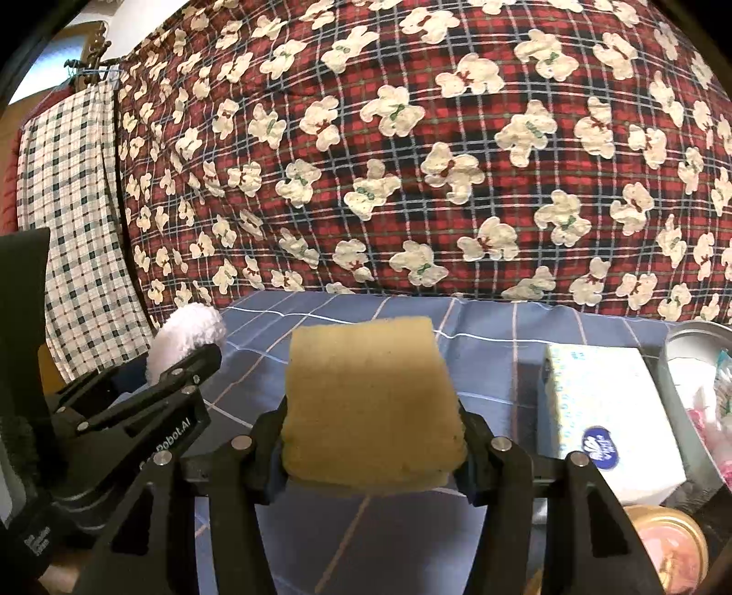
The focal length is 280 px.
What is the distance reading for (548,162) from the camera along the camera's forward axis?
0.772ft

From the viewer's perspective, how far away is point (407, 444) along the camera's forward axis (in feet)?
0.252

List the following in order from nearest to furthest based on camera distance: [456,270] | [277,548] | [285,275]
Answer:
[277,548] → [456,270] → [285,275]

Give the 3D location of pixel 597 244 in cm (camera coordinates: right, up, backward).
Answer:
(28.8, 9.0, -26.1)

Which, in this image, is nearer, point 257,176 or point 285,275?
point 257,176

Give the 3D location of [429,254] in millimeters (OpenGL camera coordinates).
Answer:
(78, 79, -353)

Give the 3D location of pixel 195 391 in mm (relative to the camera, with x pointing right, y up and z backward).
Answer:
(-75, -33, -101)

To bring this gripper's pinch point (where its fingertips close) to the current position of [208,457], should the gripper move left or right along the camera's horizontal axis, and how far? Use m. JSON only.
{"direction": "left", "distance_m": 0.052}

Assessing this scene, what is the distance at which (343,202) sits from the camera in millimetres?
349

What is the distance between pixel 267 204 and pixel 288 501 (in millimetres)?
393

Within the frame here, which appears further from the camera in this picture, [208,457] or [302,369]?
[302,369]

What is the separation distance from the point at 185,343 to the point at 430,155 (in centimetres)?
30.4

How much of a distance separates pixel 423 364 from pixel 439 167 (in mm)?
274

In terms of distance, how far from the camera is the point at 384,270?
396 mm

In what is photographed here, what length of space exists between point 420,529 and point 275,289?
0.480 m

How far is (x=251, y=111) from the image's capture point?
1.041 feet

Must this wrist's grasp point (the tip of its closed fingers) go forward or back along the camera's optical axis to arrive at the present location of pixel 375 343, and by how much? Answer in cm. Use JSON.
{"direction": "back", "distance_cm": 2.5}

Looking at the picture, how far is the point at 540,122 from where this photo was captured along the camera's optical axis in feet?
0.699

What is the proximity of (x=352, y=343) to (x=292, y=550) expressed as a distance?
135 millimetres

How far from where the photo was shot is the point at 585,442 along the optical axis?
10.3 cm

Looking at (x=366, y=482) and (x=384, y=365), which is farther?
(x=384, y=365)

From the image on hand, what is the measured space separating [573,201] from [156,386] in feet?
1.334

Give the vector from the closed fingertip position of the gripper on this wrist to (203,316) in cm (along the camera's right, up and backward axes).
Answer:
(-11.0, 3.6, -3.2)

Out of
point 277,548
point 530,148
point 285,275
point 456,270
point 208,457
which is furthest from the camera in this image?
point 285,275

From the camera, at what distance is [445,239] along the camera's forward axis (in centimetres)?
33.3

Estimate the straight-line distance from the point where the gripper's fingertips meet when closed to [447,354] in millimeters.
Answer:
164

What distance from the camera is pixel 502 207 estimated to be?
28.6 centimetres
